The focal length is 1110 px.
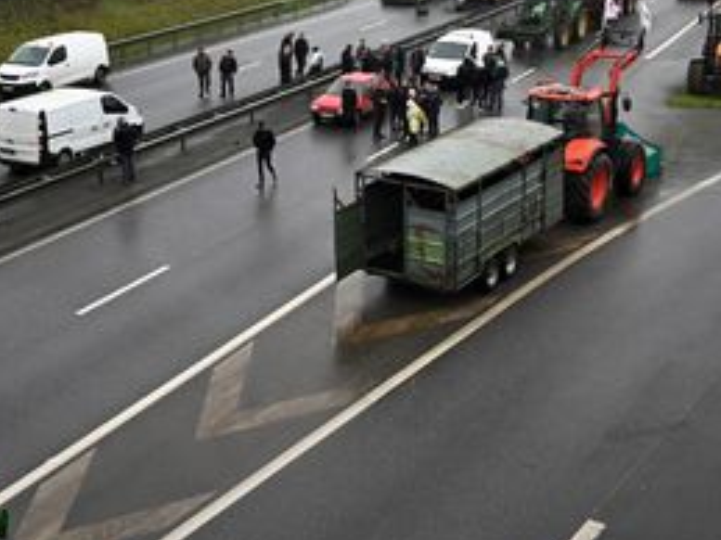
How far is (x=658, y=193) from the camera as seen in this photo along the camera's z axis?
2320 centimetres

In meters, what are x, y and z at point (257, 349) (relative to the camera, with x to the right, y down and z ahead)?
(-1.52, 1.15, 16.38)

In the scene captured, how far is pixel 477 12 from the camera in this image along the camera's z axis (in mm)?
45007

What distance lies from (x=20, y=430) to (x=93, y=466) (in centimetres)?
143

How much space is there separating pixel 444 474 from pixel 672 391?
3.83 metres

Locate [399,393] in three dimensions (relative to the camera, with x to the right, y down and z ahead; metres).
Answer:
(0.51, 1.63, 15.07)

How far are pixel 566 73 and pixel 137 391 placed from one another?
23214 mm

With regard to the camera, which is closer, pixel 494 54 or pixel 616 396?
pixel 616 396

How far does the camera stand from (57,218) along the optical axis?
856 inches

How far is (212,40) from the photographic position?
42162mm

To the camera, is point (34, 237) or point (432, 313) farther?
point (34, 237)

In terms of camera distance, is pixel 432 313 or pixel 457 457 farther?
pixel 432 313

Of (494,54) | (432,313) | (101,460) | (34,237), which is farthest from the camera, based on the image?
(494,54)

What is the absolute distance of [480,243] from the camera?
57.3 feet

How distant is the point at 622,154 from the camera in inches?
886

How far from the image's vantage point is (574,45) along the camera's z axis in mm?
39606

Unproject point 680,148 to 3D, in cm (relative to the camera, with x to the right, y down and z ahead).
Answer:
(759, -290, 2643)

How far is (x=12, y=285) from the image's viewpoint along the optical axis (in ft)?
61.1

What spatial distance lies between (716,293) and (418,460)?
283 inches

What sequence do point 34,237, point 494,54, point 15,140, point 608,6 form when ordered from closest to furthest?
point 34,237, point 15,140, point 494,54, point 608,6

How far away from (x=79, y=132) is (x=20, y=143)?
1.37 meters

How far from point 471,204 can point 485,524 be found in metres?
6.11

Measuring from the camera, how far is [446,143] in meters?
18.5
